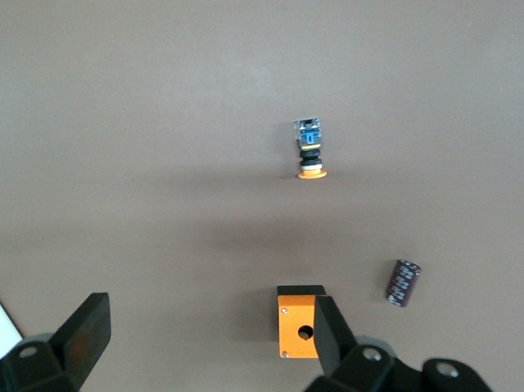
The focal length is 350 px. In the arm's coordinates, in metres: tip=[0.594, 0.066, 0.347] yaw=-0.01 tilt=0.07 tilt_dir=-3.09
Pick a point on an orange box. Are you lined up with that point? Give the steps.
Orange box: pixel (300, 325)
Where the gripper would land: (245, 189)
Gap right in the image ≈ 0.076 m
Gap up in the image ≈ -0.179 m
Image right, in the arm's axes = (cos(yaw), sin(yaw)) = (cos(-0.01), sin(-0.01)) = (1.000, -0.010)
Image up, in the arm's axes = (-sin(yaw), cos(yaw)) = (0.010, 1.000)
Move = gap right × image right + gap up × image up = 0.076 × (1.000, -0.010) + (-0.179) × (0.010, 1.000) = (0.074, -0.180) m
Goal = tip + move = (0.594, 0.066) + (0.074, -0.180) = (0.668, -0.114) m
Length of the move = √(0.074² + (-0.180)²) = 0.195 m
Lined up (within 0.02 m)? 0.195 ≥ 0.02, so no
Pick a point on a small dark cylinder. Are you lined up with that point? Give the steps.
Small dark cylinder: pixel (404, 283)
Where the gripper would land: (245, 189)
Gap right in the image ≈ 0.225 m
Gap up in the image ≈ -0.132 m
Image right, in the arm's axes = (cos(yaw), sin(yaw)) = (cos(-0.01), sin(-0.01)) = (1.000, -0.010)
Image up, in the arm's axes = (-sin(yaw), cos(yaw)) = (0.010, 1.000)
Move = gap right × image right + gap up × image up = 0.225 × (1.000, -0.010) + (-0.132) × (0.010, 1.000) = (0.224, -0.134) m
Goal = tip + move = (0.594, 0.066) + (0.224, -0.134) = (0.818, -0.068) m
Length of the move = √(0.224² + (-0.134)²) = 0.261 m
Lined up (within 0.02 m)? 0.261 ≥ 0.02, so no
